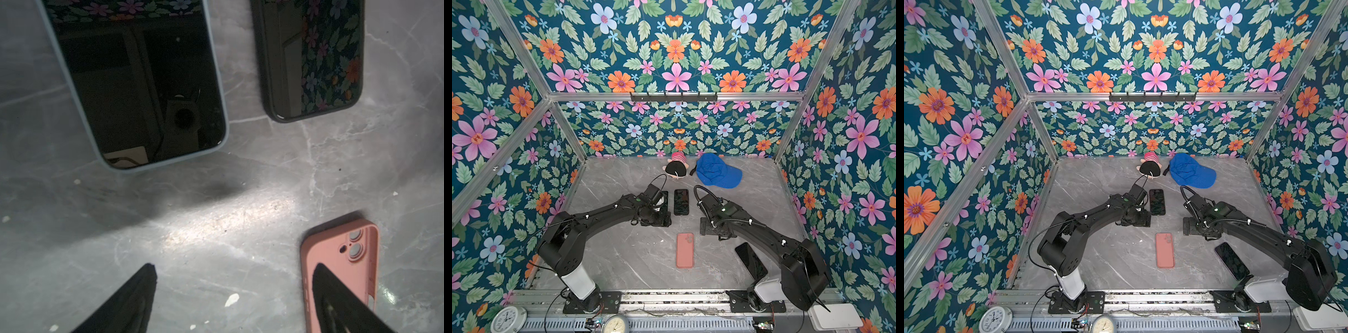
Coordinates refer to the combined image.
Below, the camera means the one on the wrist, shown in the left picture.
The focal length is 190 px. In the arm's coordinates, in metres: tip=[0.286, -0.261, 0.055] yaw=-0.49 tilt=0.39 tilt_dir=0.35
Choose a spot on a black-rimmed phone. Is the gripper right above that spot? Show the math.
Black-rimmed phone: at (311, 57)
Going straight down, the gripper lands at: (217, 231)
Gap right in the picture ≈ 0.062 m
Gap up in the picture ≈ 0.113 m
Picture right, in the arm's axes = (cos(yaw), sin(yaw)) = (cos(-0.49), sin(-0.49)) = (0.882, -0.471)
Picture up, in the arm's axes = (-sin(yaw), cos(yaw)) = (0.471, 0.882)
Move = gap right × picture right + gap up × picture up = 0.062 × (0.882, -0.471) + 0.113 × (0.471, 0.882) = (0.108, 0.070) m
Goal = tip + move = (0.286, -0.261) + (0.108, 0.070) = (0.394, -0.191) m
Length of the move = √(0.108² + 0.070²) = 0.129 m
Lined up (within 0.02 m)? 0.129 ≥ 0.02, so no
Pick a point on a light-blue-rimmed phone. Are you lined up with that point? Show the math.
Light-blue-rimmed phone: at (141, 86)
Going straight down, the gripper lands at: (217, 231)
Gap right in the picture ≈ -0.041 m
Gap up in the picture ≈ 0.090 m
Picture right, in the arm's axes = (cos(yaw), sin(yaw)) = (cos(-0.49), sin(-0.49)) = (0.882, -0.471)
Picture up, in the arm's axes = (-sin(yaw), cos(yaw)) = (0.471, 0.882)
Move = gap right × picture right + gap up × picture up = -0.041 × (0.882, -0.471) + 0.090 × (0.471, 0.882) = (0.006, 0.099) m
Goal = tip + move = (0.286, -0.261) + (0.006, 0.099) = (0.292, -0.162) m
Length of the move = √(0.006² + 0.099²) = 0.099 m
Lined up (within 0.02 m)? 0.099 ≥ 0.02, so no
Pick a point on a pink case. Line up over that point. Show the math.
Pink case: at (340, 247)
Going straight down, the gripper lands at: (217, 231)
Gap right in the picture ≈ 0.115 m
Gap up in the picture ≈ -0.031 m
Picture right, in the arm's axes = (cos(yaw), sin(yaw)) = (cos(-0.49), sin(-0.49)) = (0.882, -0.471)
Picture up, in the arm's axes = (-sin(yaw), cos(yaw)) = (0.471, 0.882)
Move = gap right × picture right + gap up × picture up = 0.115 × (0.882, -0.471) + (-0.031) × (0.471, 0.882) = (0.087, -0.082) m
Goal = tip + move = (0.286, -0.261) + (0.087, -0.082) = (0.373, -0.343) m
Length of the move = √(0.087² + (-0.082)²) = 0.120 m
Already lined up (within 0.02 m)? 0.120 ≥ 0.02, so no
